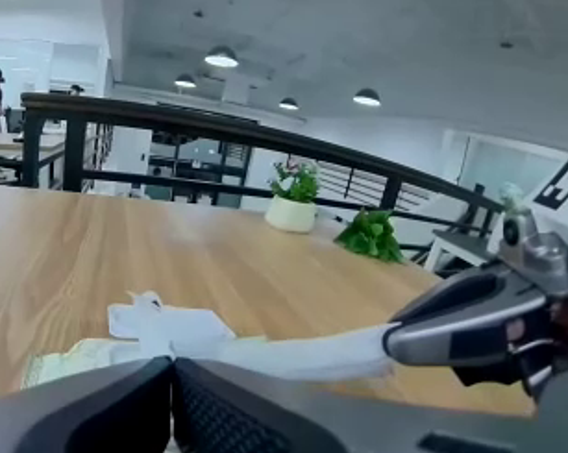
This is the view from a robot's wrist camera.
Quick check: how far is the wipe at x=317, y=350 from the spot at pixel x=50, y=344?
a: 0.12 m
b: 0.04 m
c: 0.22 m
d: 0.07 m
c

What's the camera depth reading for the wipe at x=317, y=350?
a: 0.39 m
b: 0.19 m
b

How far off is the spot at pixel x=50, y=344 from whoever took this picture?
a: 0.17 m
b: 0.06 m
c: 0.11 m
a

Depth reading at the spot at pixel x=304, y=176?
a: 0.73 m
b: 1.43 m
a

